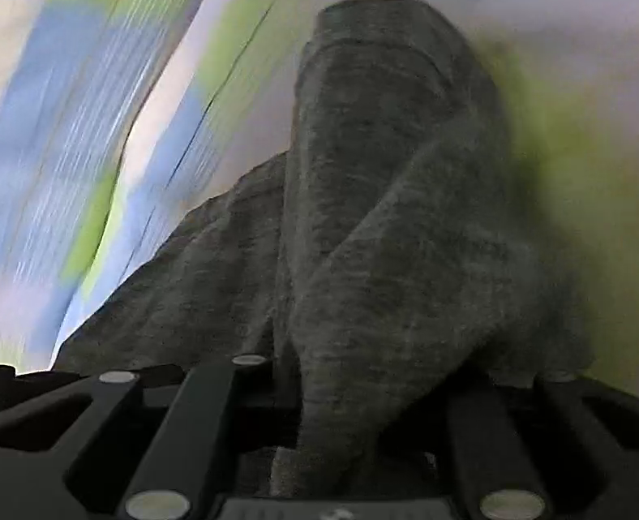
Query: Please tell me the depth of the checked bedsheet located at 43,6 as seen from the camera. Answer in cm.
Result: Around 51.4 cm.
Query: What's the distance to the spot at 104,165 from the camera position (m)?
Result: I'd estimate 0.645 m.
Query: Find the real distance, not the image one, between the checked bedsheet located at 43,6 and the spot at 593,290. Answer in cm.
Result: Best guess: 55.8 cm.
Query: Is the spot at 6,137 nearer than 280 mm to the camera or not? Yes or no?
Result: No.
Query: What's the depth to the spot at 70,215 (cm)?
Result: It's about 66.8 cm away.
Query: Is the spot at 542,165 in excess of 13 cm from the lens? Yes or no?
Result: Yes.
